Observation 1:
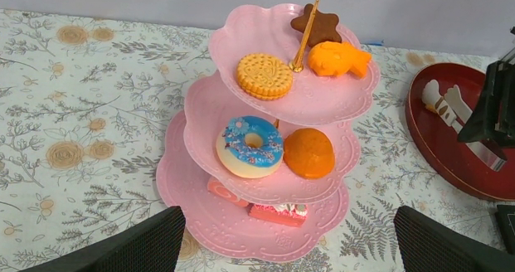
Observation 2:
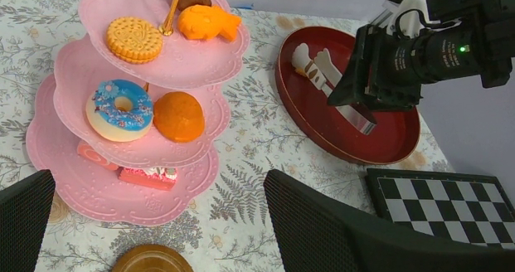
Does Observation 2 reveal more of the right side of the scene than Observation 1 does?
yes
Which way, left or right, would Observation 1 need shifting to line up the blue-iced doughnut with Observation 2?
left
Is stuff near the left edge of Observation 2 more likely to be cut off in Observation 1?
no
